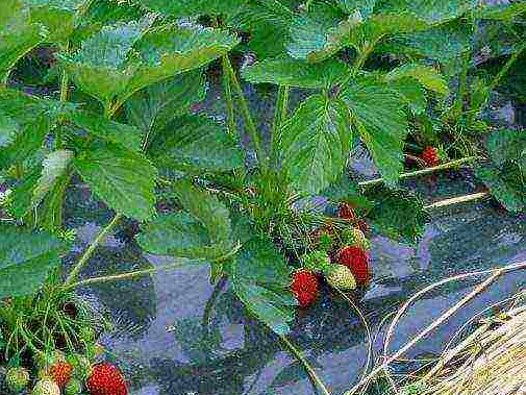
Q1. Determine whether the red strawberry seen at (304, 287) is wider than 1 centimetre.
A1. yes

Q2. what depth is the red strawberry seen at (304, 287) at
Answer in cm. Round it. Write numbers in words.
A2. one hundred thirty-two centimetres

